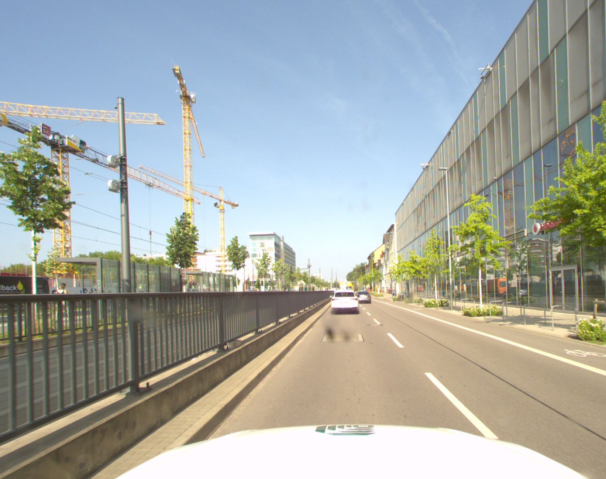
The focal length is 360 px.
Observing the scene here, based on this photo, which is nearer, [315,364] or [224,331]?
[224,331]

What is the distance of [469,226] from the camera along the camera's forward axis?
740 inches

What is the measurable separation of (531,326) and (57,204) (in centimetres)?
1618

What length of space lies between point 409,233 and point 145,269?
49.0m

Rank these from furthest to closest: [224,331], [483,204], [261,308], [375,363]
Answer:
[483,204], [261,308], [375,363], [224,331]

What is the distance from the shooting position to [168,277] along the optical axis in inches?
870

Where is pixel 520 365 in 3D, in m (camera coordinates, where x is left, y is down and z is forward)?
(-4.26, 2.41, 6.34)

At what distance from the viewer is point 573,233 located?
1102 centimetres

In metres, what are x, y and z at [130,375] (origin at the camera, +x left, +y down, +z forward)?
(1.69, 1.34, 3.60)

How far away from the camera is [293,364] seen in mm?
7109

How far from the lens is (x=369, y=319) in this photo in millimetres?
17748

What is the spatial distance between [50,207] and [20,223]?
104 cm

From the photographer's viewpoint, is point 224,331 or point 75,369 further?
point 224,331

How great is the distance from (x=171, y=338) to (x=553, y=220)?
1229cm

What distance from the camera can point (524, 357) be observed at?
711 cm

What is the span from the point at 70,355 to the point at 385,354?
252 inches

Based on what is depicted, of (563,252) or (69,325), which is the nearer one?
(69,325)

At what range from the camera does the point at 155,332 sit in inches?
163

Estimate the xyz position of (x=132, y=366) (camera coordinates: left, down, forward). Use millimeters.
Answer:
(1713, 1283, 3693)

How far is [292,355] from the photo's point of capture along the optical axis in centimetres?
822

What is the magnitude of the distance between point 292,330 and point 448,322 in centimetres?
775

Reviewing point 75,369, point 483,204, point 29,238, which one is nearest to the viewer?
point 75,369

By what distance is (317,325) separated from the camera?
49.9 feet
